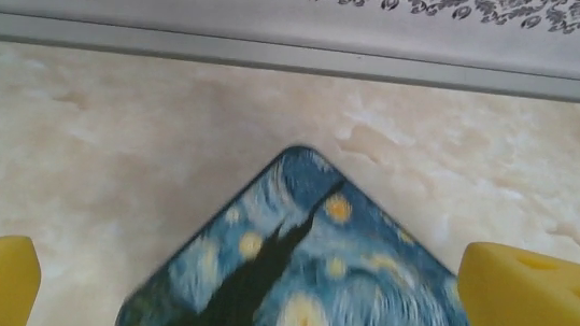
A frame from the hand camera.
Relative to the end effector, the metal frame rail located at 231,51 falls on the left.
The camera is separated from the metal frame rail located at 231,51 by 35 centimetres.
